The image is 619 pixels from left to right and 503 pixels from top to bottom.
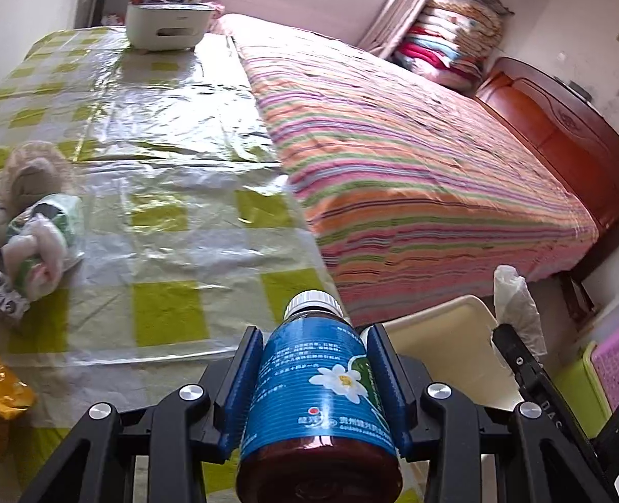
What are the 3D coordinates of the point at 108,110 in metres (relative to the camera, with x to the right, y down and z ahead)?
(-0.296, -0.207, 0.358)

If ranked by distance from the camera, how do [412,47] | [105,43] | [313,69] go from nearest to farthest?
[105,43] → [313,69] → [412,47]

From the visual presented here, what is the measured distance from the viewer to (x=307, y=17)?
2171mm

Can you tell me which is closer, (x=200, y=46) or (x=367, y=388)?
(x=367, y=388)

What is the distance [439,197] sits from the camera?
517 millimetres

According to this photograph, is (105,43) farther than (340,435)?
Yes

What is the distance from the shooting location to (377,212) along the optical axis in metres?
0.441

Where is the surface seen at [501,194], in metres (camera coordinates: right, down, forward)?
(0.503, -0.150, 0.708)

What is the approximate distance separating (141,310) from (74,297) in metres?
0.059

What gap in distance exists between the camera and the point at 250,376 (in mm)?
91

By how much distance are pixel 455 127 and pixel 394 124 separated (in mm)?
505

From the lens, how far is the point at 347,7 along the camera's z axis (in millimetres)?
2169

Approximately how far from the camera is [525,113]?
1.739m

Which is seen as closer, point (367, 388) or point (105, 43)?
point (367, 388)

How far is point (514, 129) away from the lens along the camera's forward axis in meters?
1.810

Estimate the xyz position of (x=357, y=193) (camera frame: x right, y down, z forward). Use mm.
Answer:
(67, -81, 430)

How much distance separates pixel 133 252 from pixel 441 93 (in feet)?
5.907

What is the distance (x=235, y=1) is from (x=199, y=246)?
2.605 m

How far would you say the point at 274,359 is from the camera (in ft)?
0.308

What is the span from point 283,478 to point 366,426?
24 mm

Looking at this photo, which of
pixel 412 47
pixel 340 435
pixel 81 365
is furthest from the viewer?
pixel 412 47

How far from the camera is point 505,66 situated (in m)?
1.868

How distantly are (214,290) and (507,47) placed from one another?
2.956m
